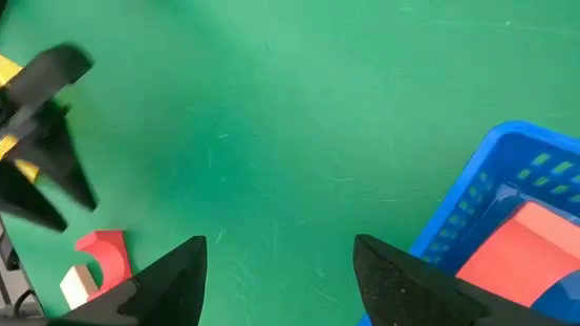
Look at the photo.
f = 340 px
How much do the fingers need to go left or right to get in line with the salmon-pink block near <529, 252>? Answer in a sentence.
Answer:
Taken left-right from the claw, the salmon-pink block near <529, 252> is located 10.7 centimetres to the right.
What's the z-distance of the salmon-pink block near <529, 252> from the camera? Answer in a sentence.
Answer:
Measured from the camera, the salmon-pink block near <529, 252> is 13.9 centimetres away.
